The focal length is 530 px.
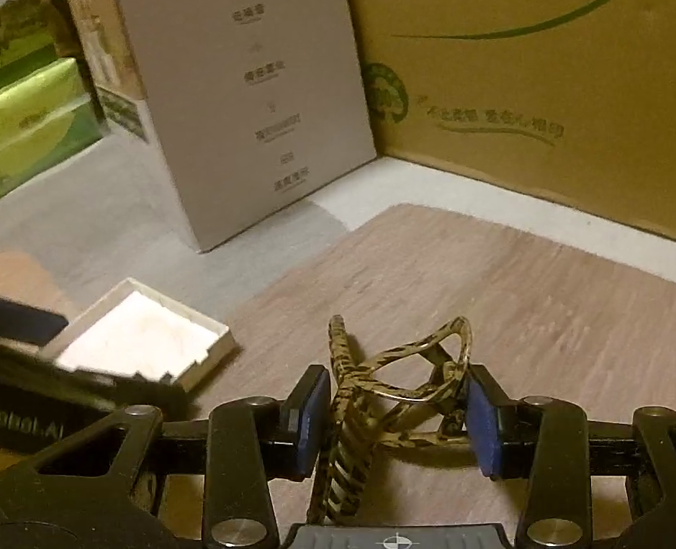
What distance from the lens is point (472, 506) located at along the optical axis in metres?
0.148

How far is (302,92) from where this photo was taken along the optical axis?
290mm

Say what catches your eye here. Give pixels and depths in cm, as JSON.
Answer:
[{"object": "big brown cardboard box", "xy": [649, 37], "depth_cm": 17.1}, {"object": "cover", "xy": [145, 332], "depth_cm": 24.5}]

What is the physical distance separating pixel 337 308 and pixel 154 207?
0.171 m

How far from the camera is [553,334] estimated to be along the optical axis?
0.193 metres

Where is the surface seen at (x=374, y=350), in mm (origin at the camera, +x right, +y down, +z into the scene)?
(14, 30, 210)

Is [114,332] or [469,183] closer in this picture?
[114,332]

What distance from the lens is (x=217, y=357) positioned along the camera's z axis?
22.2 centimetres

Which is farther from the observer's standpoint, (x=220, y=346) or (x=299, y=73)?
(x=299, y=73)

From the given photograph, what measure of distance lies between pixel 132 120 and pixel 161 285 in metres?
0.092

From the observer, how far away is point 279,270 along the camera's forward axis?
267 mm

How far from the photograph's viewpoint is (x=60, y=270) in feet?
1.050

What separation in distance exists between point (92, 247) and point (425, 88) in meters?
0.234

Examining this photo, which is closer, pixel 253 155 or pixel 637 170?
pixel 637 170

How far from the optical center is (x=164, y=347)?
0.234 m

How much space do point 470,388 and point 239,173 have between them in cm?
20.2

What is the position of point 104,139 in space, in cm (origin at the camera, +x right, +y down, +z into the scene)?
(-24.5, -13.6, 51.2)

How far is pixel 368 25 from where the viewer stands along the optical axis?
0.944 feet
